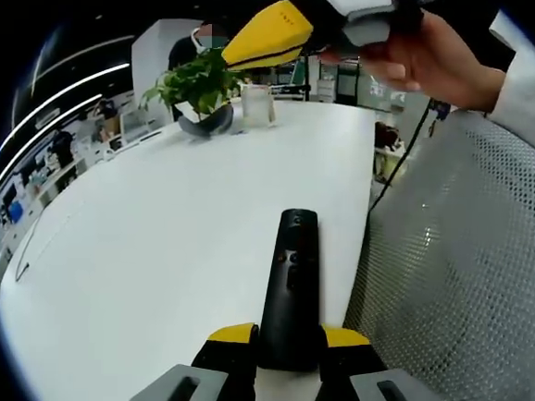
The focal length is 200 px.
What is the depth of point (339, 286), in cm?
15.4
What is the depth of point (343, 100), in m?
4.12
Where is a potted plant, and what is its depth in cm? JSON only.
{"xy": [201, 86], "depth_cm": 42.7}
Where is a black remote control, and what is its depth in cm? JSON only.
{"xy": [290, 327], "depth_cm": 10.4}
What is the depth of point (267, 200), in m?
0.24
